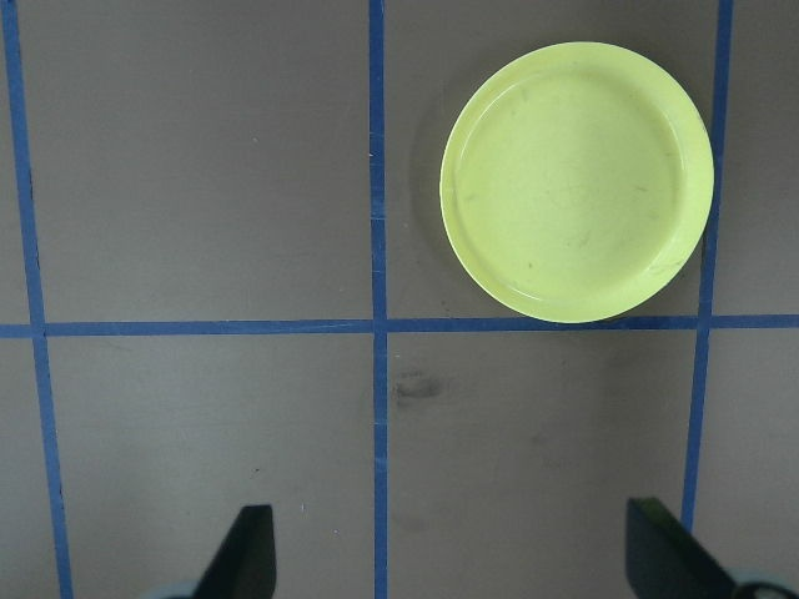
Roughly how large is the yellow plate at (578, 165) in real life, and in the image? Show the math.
Physical size ≈ 18.6 cm
Edges: (576, 43), (576, 321)
Size in pixels = 321 − 43 = 278 px
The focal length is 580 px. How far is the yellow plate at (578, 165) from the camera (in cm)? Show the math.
Depth = focal length × physical size ÷ size in pixels = 580 × 18.6 ÷ 278 = 38.8 cm
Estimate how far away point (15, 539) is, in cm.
44.0
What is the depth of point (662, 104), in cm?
38.8
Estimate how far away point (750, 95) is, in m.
0.399
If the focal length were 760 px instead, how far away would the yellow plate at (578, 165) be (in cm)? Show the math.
Depth = focal length × physical size ÷ size in pixels = 760 × 18.6 ÷ 278 = 50.8 cm
